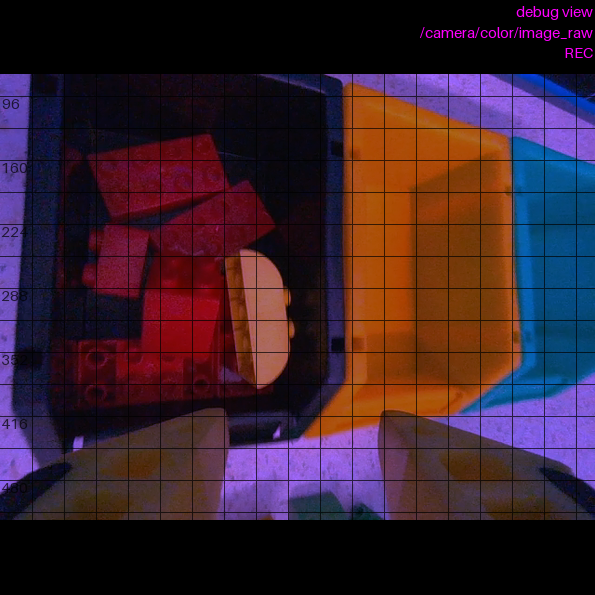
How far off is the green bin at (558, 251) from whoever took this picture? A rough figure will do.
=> 30 centimeters
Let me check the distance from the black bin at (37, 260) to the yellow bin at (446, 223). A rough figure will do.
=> 23 centimeters
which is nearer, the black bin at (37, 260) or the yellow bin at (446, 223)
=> the black bin
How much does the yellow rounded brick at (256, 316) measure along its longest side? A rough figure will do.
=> 6 centimeters
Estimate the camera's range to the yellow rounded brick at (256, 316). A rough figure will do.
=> 17 centimeters
